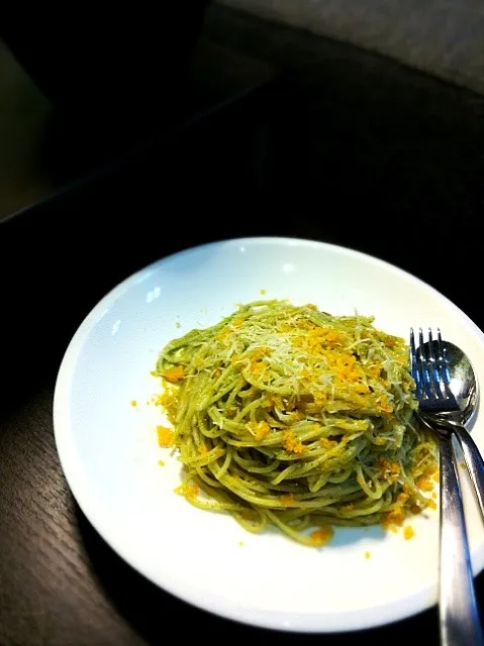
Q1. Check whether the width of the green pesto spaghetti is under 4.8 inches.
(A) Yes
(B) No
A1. B

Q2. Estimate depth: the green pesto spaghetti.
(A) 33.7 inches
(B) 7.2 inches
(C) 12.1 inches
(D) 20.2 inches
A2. D

